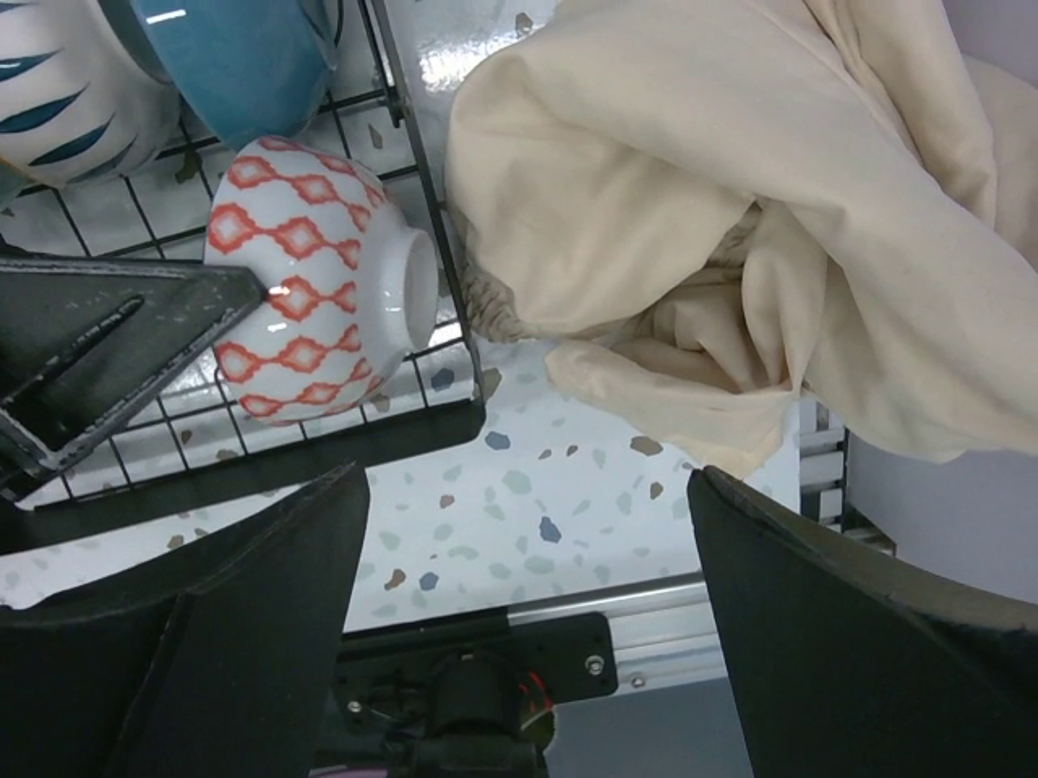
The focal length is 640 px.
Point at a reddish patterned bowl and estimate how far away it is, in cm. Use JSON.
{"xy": [300, 214], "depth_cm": 21.6}
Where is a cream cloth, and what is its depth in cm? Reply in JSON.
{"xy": [618, 138], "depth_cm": 23.9}
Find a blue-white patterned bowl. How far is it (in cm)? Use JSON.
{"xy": [88, 98], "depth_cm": 22.4}
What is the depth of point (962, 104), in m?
0.24
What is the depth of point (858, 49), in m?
0.26
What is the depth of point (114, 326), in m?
0.20
